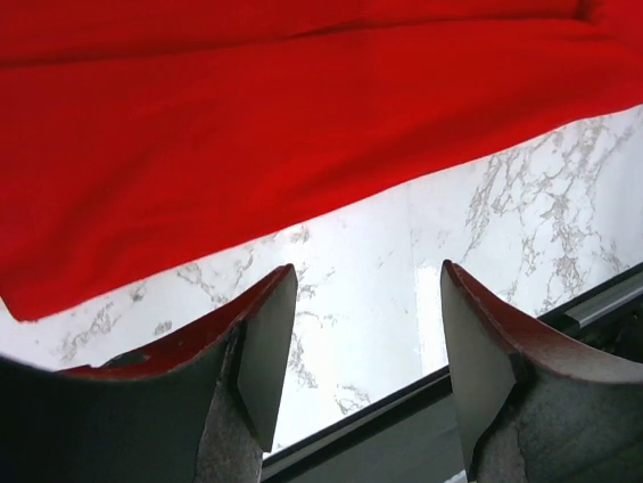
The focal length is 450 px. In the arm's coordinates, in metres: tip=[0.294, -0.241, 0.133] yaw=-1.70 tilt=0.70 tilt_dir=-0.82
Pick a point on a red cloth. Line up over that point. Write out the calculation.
Red cloth: at (206, 96)
Where the gripper would land: (266, 186)
Error right in the picture: about -0.027 m
Error up in the picture: about 0.051 m
Picture right, in the arm's axes = (cos(yaw), sin(yaw)) = (cos(-1.70), sin(-1.70)) = (-0.129, -0.992)
Picture up, in the arm's axes = (-sin(yaw), cos(yaw)) = (0.992, -0.129)
Move = error right * picture right + error up * picture up = -0.027 * (-0.129, -0.992) + 0.051 * (0.992, -0.129) = (0.054, 0.020) m
Target = tip + move = (0.294, -0.241) + (0.054, 0.020) = (0.348, -0.221) m
Length of the move = sqrt(0.054^2 + 0.020^2) = 0.058 m
Lined up before the move (within 0.02 m)? 0.058 >= 0.02, so no
